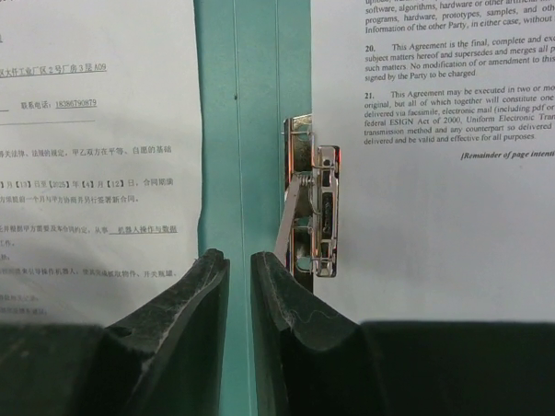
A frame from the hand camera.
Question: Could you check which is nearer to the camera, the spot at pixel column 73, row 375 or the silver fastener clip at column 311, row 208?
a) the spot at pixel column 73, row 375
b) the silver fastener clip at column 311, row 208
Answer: a)

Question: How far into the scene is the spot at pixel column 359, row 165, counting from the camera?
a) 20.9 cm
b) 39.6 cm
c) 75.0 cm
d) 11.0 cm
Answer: a)

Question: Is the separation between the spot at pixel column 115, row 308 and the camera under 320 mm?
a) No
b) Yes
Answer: b)

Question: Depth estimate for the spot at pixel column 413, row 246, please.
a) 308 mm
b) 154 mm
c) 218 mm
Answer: c)

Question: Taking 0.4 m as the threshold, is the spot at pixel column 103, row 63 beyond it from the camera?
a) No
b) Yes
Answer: a)

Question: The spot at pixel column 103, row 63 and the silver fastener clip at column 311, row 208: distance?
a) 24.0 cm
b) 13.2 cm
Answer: b)

